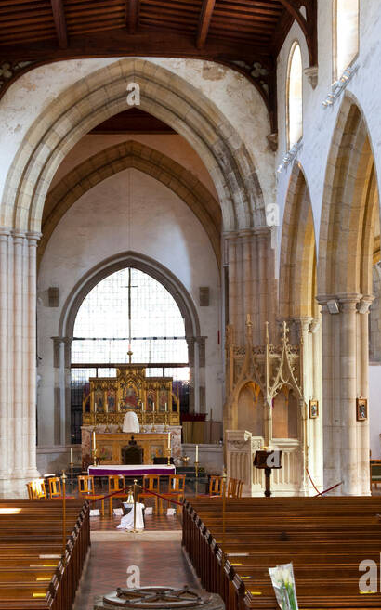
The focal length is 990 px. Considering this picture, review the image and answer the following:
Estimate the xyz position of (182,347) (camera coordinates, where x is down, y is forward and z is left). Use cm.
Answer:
(135, 3130, 25)

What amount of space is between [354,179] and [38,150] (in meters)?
7.68

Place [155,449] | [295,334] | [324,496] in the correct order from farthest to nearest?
1. [155,449]
2. [295,334]
3. [324,496]

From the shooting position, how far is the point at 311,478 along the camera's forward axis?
18106 millimetres

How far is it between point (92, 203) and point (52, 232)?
1.52m

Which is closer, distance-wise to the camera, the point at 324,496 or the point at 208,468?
the point at 324,496

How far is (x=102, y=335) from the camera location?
102 ft

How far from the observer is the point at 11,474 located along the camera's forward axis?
19.9 meters

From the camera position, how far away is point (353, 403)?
16.0 metres

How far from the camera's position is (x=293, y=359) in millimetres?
18345

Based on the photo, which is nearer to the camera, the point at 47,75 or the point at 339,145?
the point at 339,145

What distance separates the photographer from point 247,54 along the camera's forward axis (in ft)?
68.5

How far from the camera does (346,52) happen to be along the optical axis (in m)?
15.2

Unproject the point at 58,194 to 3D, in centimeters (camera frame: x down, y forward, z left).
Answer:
(-323, 2931, 389)

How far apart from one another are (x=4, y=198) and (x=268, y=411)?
713cm

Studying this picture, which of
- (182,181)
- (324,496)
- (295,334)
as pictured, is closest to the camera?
(324,496)

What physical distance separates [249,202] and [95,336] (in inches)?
432

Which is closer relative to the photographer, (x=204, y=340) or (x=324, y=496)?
(x=324, y=496)

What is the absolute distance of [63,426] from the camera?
2953 cm

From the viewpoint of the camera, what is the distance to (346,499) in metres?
13.2

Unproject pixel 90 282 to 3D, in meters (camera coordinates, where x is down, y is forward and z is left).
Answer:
(-0.68, 30.72, 3.09)

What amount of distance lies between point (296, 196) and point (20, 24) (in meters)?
6.20

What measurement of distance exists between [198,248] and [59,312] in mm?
4664
